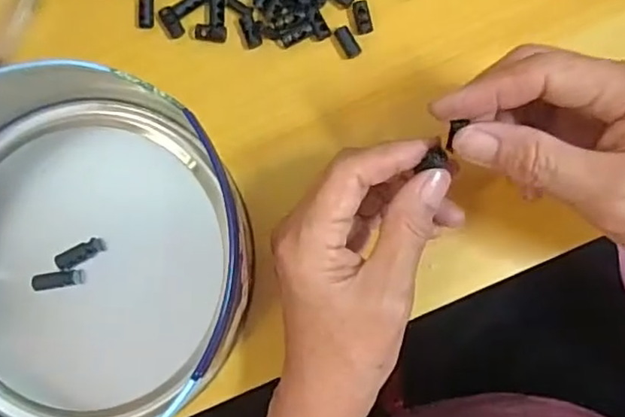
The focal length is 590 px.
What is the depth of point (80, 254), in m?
0.327
